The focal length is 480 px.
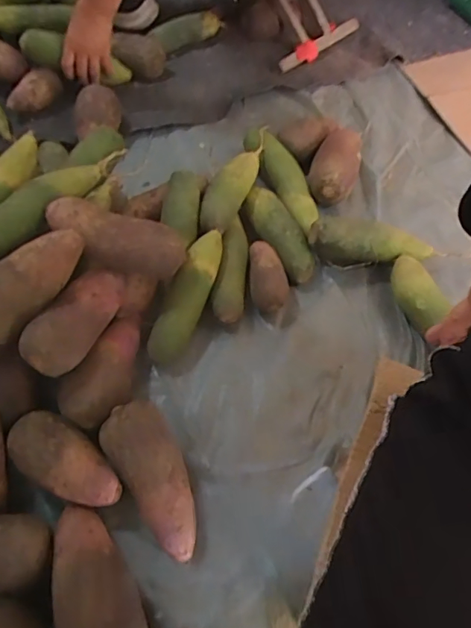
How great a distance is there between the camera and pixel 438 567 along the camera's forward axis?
0.776 ft

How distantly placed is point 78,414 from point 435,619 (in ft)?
1.41

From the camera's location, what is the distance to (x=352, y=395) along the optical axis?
2.114 ft

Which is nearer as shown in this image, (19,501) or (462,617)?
(462,617)

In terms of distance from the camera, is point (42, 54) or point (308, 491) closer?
point (308, 491)

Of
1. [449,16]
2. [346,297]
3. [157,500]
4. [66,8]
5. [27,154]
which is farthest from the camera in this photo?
[449,16]

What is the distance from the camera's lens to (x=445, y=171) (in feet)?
2.82

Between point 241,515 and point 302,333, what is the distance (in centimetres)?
26.1

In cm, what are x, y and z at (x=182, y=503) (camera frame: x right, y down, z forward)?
(-5.8, 20.7, 52.9)

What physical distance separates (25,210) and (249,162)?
13.22 inches

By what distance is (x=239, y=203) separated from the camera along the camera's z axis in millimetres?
731

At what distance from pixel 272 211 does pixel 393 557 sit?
57.1 cm

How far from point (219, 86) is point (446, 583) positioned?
961 mm

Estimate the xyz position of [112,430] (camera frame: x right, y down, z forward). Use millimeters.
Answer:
(-135, 128, 530)

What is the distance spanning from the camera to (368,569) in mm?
246

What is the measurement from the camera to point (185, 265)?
0.65 meters

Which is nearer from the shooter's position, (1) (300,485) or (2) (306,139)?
(1) (300,485)

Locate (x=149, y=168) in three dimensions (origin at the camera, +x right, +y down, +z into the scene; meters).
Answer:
(-0.146, -0.246, 0.819)

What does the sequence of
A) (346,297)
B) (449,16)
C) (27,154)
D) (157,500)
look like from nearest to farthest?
1. (157,500)
2. (27,154)
3. (346,297)
4. (449,16)

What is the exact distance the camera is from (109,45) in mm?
926

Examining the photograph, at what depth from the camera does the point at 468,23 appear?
1140mm

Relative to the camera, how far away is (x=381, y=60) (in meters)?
1.04

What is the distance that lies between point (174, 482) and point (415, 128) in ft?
2.63
